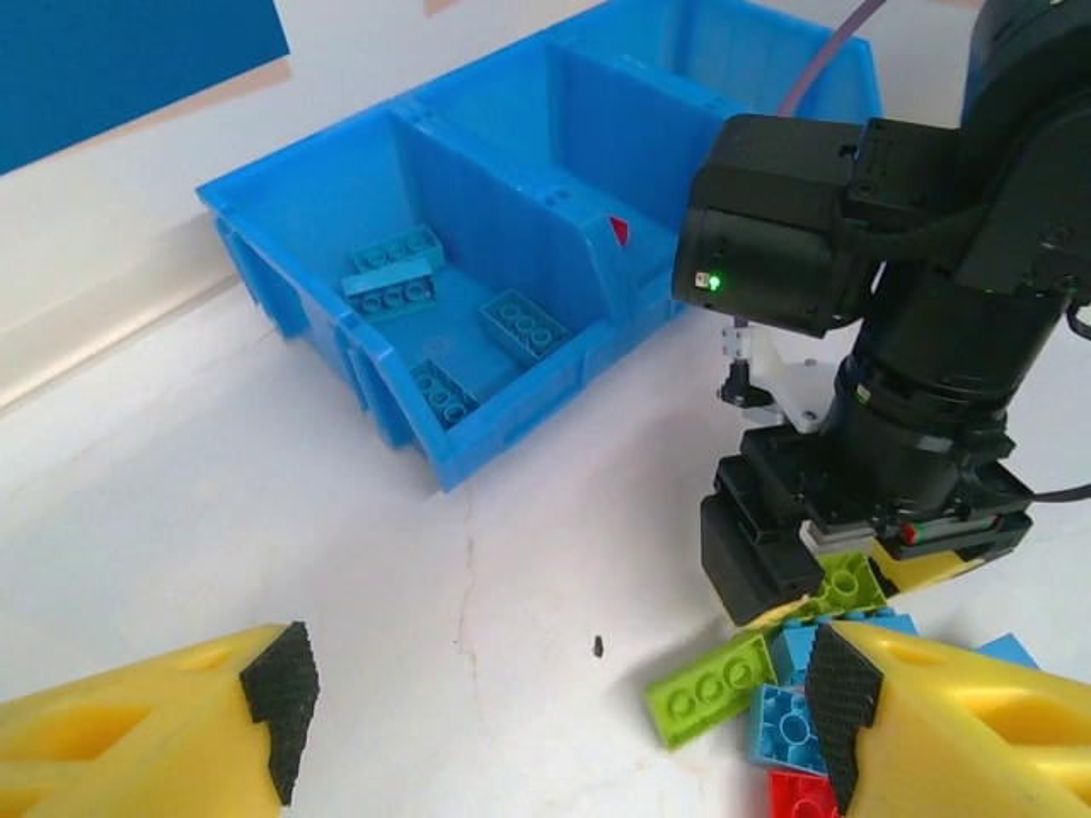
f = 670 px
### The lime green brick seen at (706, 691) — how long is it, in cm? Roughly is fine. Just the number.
6

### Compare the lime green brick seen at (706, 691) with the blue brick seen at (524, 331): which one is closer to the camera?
lime green brick

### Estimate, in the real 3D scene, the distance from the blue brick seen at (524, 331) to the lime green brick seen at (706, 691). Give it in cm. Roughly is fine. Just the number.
25

